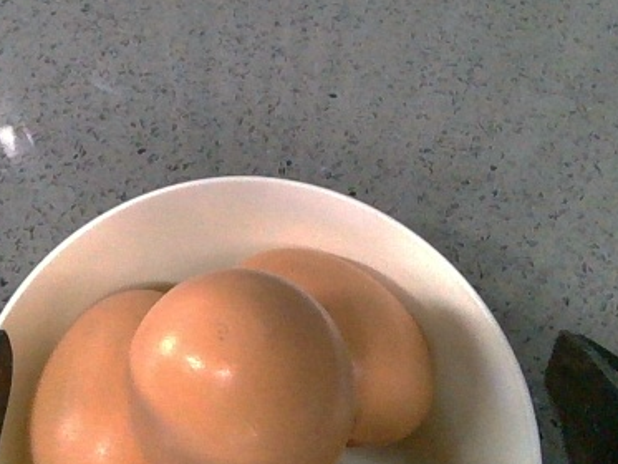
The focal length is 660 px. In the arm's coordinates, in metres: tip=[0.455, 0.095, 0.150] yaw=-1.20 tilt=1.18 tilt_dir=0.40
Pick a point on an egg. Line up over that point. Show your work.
Egg: at (242, 393)
Spot straight below the gripper: (267, 361)
Error right in the picture ≈ -0.004 m
Error up in the picture ≈ -0.004 m
Picture right, in the arm's axes = (cos(yaw), sin(yaw)) = (cos(-1.20), sin(-1.20)) = (0.362, -0.932)
Picture up, in the arm's axes = (-sin(yaw), cos(yaw)) = (0.932, 0.362)
Move = error right × picture right + error up × picture up = -0.004 × (0.362, -0.932) + (-0.004) × (0.932, 0.362) = (-0.005, 0.002) m
Target = tip + move = (0.455, 0.095) + (-0.005, 0.002) = (0.450, 0.097) m
Length of the move = √((-0.005)² + 0.002²) = 0.005 m
Lined up to begin with (within 0.02 m)? 0.005 < 0.02, so yes
